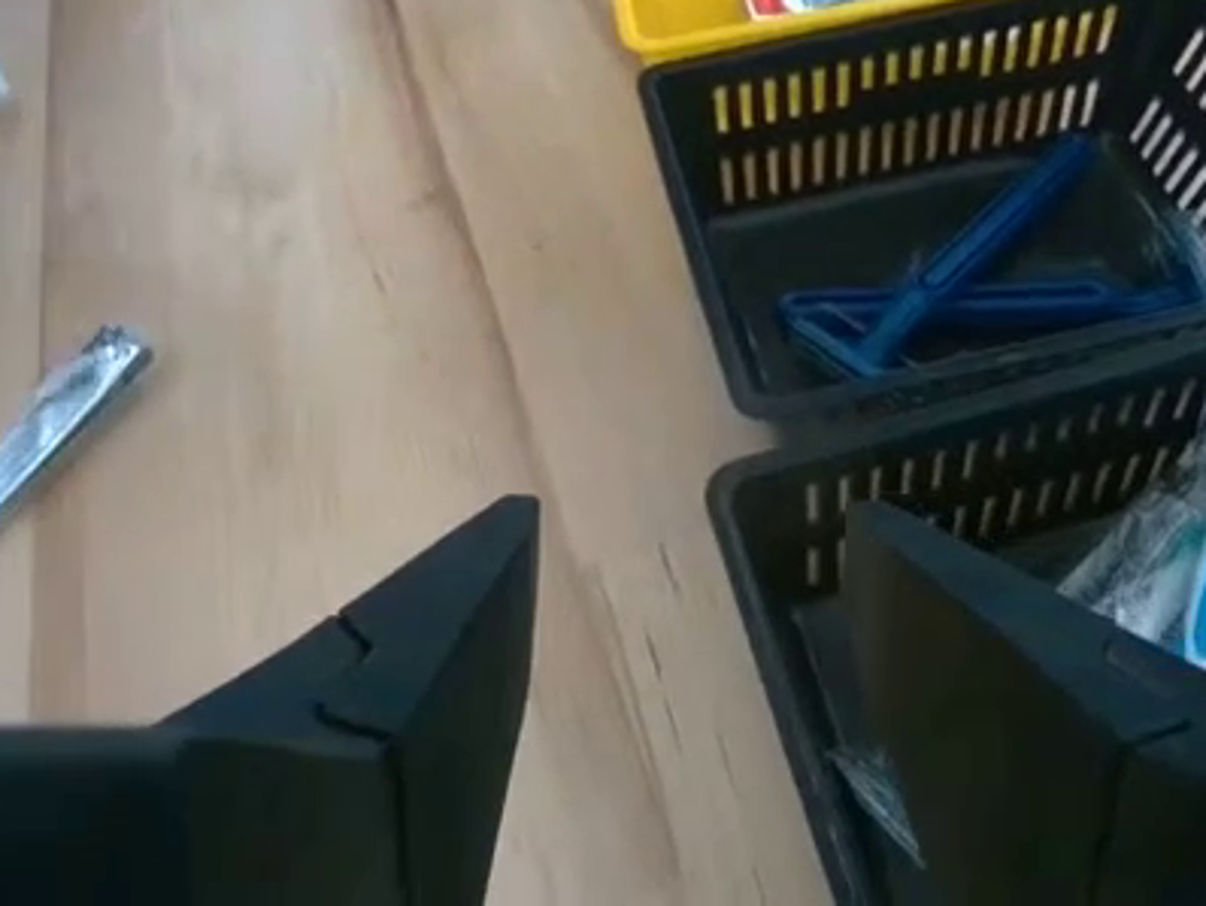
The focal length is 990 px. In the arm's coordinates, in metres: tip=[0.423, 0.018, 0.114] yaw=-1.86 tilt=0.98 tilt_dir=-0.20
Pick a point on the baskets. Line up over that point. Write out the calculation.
Baskets: pixel (989, 210)
Where the gripper would land: (746, 789)
Error right in the image: about 0.078 m
Error up in the image: about 0.144 m
Image right, in the arm's axes = (cos(yaw), sin(yaw)) = (cos(-1.86), sin(-1.86)) = (-0.285, -0.958)
Image up, in the arm's axes = (-sin(yaw), cos(yaw)) = (0.958, -0.285)
Move = error right * image right + error up * image up = 0.078 * (-0.285, -0.958) + 0.144 * (0.958, -0.285) = (0.116, -0.116) m
New position = tip + move = (0.423, 0.018) + (0.116, -0.116) = (0.539, -0.098) m
Distance to move = sqrt(0.116^2 + (-0.116)^2) = 0.164 m
Lined up before moving (within 0.02 m)? 0.164 >= 0.02, so no
